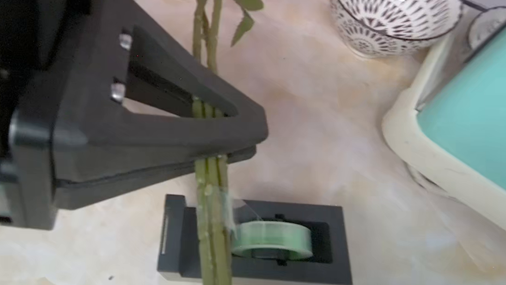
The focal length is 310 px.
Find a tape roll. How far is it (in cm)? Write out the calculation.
Pixel: (263, 239)
Opposite edges: (271, 258), (273, 221)
Apparent size = √((273 − 271)² + (258 − 221)²) = 37 px
Physical size ≈ 2.2 cm
Depth = focal length × physical size ÷ apparent size = 310 × 2.2 ÷ 37 = 18.4 cm
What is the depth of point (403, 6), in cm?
32.5
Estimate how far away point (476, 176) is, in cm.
22.9
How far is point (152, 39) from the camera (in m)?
0.113
